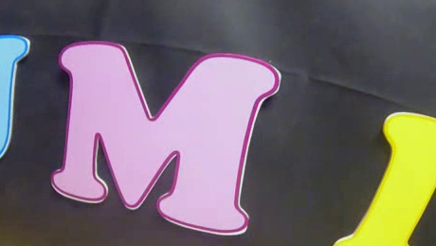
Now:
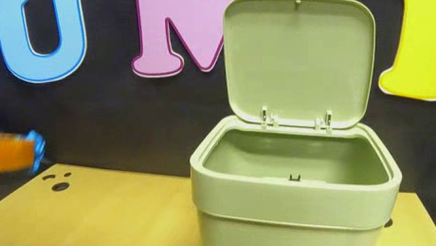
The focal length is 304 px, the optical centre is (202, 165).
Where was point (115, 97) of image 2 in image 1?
[36, 201]
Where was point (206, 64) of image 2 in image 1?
[131, 201]
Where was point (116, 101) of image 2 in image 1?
[31, 205]
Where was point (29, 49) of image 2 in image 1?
out of view
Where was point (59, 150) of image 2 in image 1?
out of view
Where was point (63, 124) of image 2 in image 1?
out of view
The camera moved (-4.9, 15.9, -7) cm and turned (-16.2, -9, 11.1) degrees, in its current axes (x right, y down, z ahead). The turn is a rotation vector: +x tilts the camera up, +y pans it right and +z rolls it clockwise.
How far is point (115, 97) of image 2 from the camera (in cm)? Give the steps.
Match in image 1: (36, 201)
Lens distortion: too large to triangulate
Depth by eye ≈ 67.8 cm
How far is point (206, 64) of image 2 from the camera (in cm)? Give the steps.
Match in image 1: (131, 201)
Lens distortion: too large to triangulate
Depth by eye ≈ 57.4 cm
